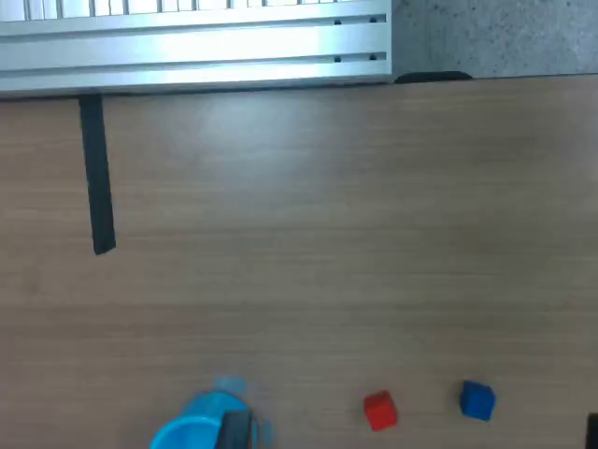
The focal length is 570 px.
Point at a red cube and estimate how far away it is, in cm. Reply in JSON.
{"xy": [379, 410], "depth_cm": 55.9}
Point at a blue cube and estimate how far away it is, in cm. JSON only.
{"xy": [477, 398], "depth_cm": 54.8}
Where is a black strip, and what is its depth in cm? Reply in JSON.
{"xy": [96, 178], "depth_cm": 57.7}
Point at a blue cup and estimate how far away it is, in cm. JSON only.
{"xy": [191, 432], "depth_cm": 60.0}
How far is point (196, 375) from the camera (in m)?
0.599
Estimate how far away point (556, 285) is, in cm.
55.2
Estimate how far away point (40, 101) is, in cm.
57.0
